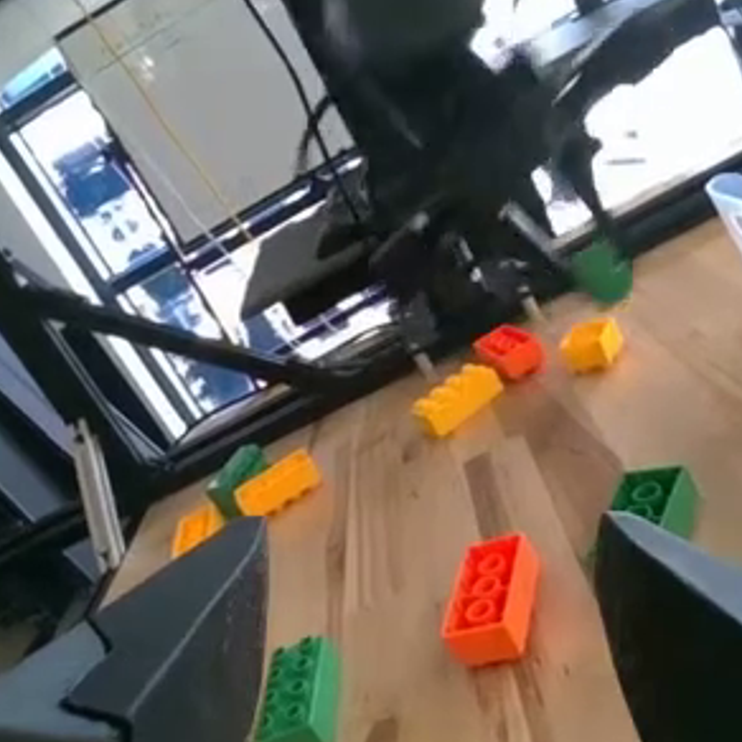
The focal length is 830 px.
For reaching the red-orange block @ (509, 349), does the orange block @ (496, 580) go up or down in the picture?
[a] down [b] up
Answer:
[b]
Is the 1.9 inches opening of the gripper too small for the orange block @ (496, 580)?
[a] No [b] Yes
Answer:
[a]
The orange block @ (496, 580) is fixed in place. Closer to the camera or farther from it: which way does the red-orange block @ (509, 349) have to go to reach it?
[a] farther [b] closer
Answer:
[b]
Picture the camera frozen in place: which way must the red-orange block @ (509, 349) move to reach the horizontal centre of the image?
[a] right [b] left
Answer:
[b]
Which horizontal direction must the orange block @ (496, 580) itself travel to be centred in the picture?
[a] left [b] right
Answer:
[a]
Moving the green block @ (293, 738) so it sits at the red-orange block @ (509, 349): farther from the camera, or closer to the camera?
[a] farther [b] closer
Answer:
[a]
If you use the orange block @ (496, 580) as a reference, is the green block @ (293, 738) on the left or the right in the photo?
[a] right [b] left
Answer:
[b]
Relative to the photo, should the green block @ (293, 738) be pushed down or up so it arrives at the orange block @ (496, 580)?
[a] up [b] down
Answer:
[a]
